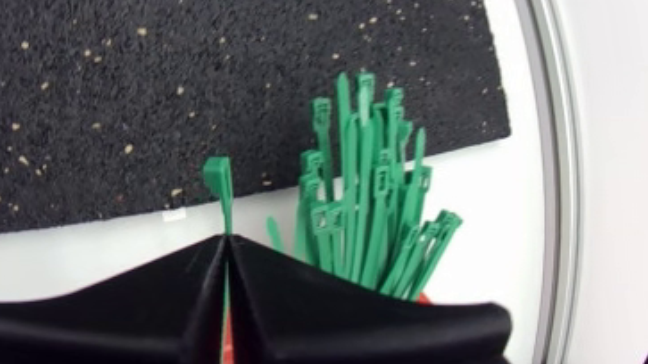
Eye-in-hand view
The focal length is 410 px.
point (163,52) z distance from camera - 21.9 cm
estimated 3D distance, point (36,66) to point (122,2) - 6.6 cm
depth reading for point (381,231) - 19.7 cm
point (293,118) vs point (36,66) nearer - point (36,66)
